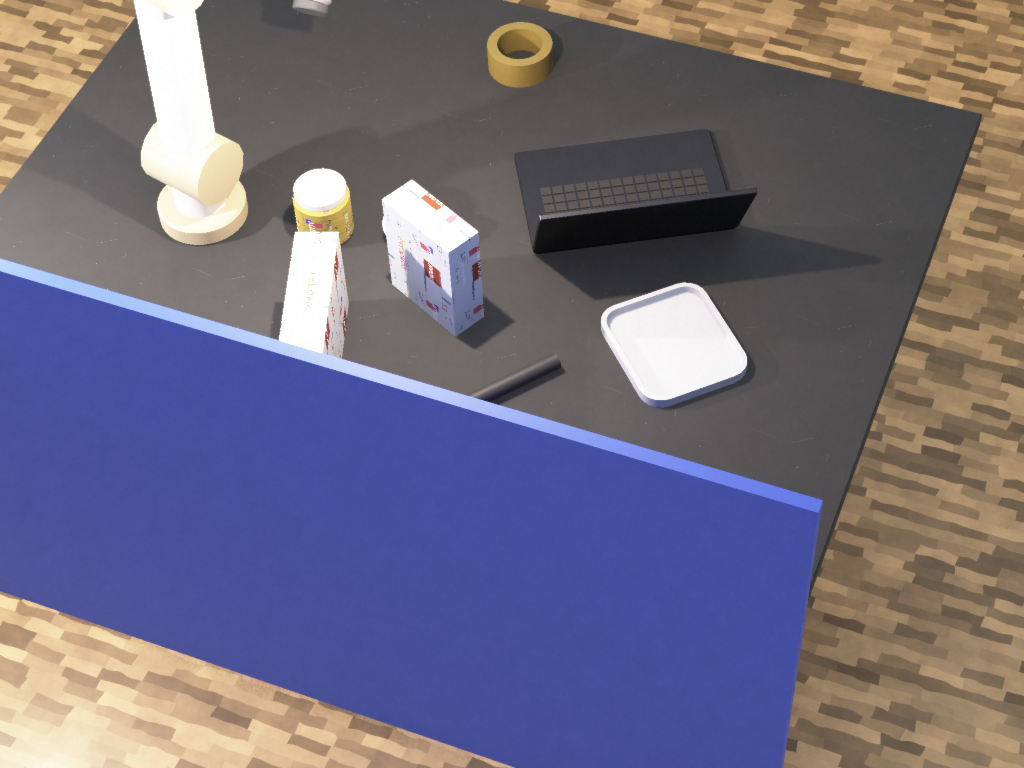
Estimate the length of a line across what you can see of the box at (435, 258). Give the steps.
Actual size ≈ 19.0 cm
Endpoints: (384, 215), (482, 297)
Size in the image = √((482 - 384)² + (297 - 215)²) = 128 px
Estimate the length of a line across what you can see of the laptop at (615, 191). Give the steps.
Actual size ≈ 32.3 cm
Endpoints: (523, 203), (723, 178)
Size in the image = √((723 - 523)² + (203 - 178)²) = 202 px
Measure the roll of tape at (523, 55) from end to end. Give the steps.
Actual size ≈ 10.7 cm
Endpoints: (488, 55), (552, 55)
Size in the image = 552 - 488 = 64 px
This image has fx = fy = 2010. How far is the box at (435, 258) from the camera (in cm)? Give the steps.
Distance = focal length · actual size / size in the image = 2010 · 19.0 / 128 = 298.4 cm
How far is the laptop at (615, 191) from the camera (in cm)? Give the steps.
Distance = focal length · actual size / size in the image = 2010 · 32.3 / 202 = 321.4 cm
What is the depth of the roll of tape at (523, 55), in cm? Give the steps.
Distance = focal length · actual size / size in the image = 2010 · 10.7 / 64 = 336.0 cm
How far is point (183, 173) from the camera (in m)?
3.06
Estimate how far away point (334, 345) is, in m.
2.93
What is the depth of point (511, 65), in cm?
333.3
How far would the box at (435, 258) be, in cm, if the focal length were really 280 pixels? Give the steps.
Distance = focal length · actual size / size in the image = 280 · 19.0 / 128 = 41.6 cm
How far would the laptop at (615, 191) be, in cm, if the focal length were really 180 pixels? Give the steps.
Distance = focal length · actual size / size in the image = 180 · 32.3 / 202 = 28.8 cm
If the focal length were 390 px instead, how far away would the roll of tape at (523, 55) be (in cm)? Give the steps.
Distance = focal length · actual size / size in the image = 390 · 10.7 / 64 = 65.2 cm
